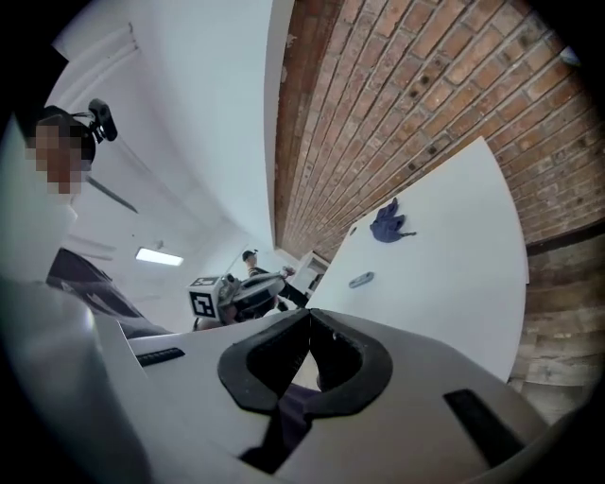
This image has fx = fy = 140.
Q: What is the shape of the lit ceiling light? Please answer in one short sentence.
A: The lit ceiling light is rectangular.
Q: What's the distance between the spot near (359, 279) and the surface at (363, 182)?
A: approx 51.1 cm
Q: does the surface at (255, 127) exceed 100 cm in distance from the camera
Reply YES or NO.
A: NO
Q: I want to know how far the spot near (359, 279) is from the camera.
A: Maybe 41.5 cm.
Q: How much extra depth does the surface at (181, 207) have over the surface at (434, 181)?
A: The gap is 171.2 cm.
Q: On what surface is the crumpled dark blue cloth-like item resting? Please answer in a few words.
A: A white tabletop.
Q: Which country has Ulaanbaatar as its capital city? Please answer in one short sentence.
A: Ulaanbaatar is the capital city of Mongolia.
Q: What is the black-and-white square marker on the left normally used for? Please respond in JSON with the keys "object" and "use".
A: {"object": "black-and-white square marker", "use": "helping a camera system identify and track position and orientation"}
